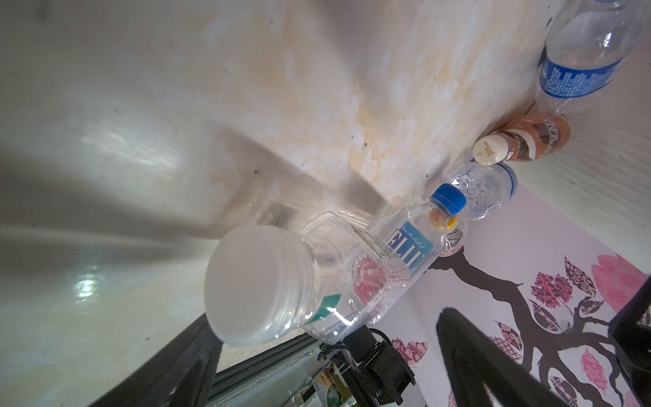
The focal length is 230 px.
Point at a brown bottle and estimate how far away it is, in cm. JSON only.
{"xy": [534, 136], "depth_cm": 27.5}
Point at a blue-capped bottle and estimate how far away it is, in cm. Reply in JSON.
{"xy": [414, 232], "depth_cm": 24.0}
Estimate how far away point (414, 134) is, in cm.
16.2
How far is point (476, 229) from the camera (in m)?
0.721
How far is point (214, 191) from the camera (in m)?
0.088
